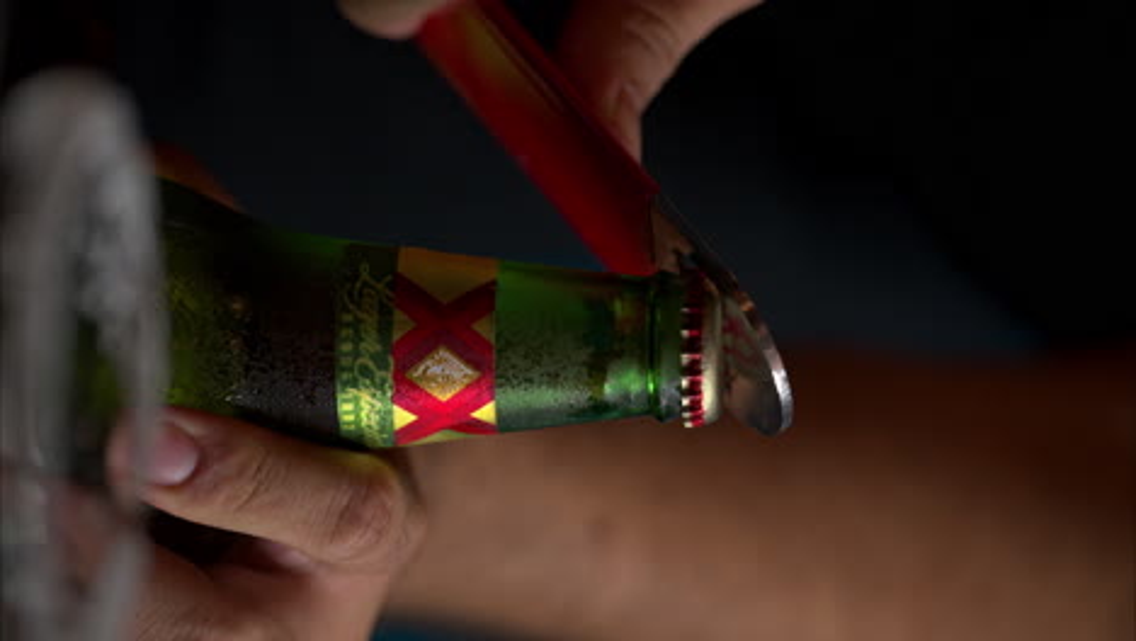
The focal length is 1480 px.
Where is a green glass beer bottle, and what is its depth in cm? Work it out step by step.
Pixel: (418, 338)
Opposite edges: (171, 309), (719, 367)
Span in the image = √((719 - 171)² + (367 - 309)²) = 551 px
Actual span ≈ 10.2 cm
Depth = focal length · actual span / span in the image = 1480 · 10.2 / 551 = 27.4 cm
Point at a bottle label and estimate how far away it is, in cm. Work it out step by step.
Pixel: (416, 345)
Opposite edges: (413, 443), (418, 251)
Span in the image = √((418 - 413)² + (443 - 251)²) = 192 px
Actual span ≈ 3.5 cm
Depth = focal length · actual span / span in the image = 1480 · 3.5 / 192 = 27.0 cm
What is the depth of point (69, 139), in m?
0.20
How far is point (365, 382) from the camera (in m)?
0.27
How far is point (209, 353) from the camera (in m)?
0.27
